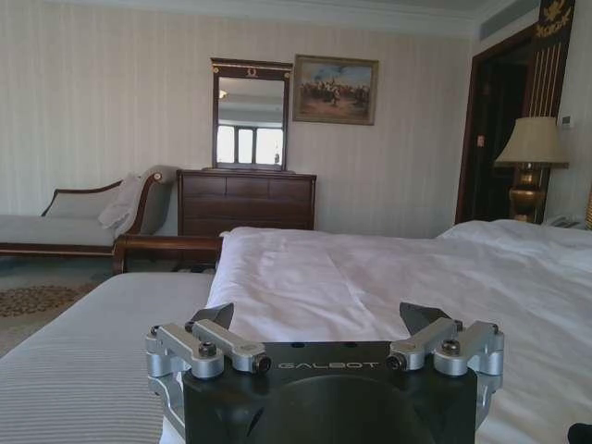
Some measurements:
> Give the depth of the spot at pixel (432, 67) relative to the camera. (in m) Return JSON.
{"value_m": 3.54}
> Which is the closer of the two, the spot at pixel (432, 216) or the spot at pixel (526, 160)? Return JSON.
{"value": "spot at pixel (526, 160)"}
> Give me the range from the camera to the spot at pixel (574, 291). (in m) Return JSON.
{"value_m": 0.91}
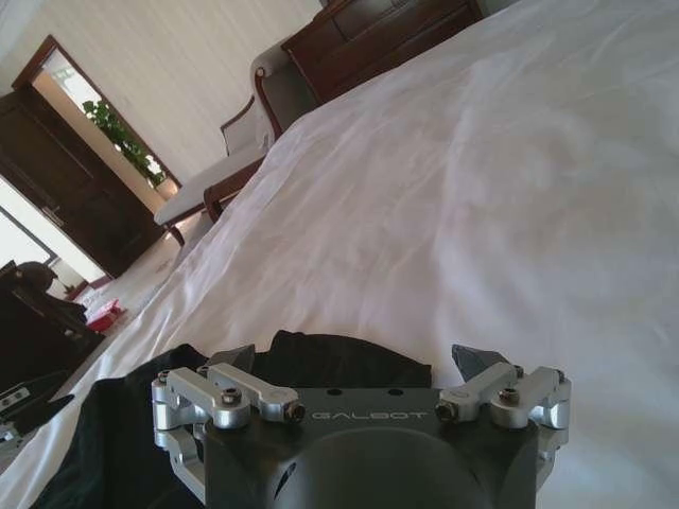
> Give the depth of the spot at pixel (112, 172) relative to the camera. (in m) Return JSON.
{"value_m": 4.72}
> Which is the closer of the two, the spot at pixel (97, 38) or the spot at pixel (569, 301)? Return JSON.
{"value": "spot at pixel (569, 301)"}
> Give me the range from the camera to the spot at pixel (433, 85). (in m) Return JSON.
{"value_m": 0.81}
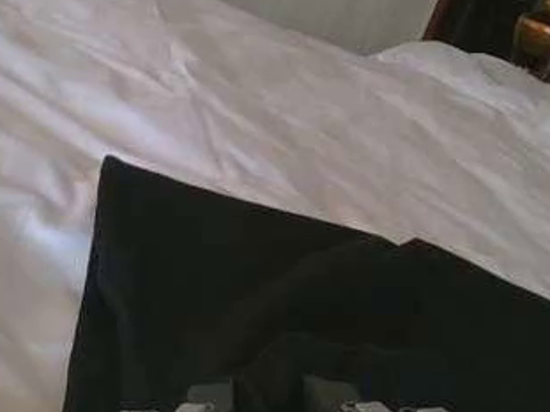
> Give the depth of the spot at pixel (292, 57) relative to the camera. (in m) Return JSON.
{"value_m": 1.18}
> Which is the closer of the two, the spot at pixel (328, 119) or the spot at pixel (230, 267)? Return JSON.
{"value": "spot at pixel (230, 267)"}
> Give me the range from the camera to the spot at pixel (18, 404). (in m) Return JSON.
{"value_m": 0.24}
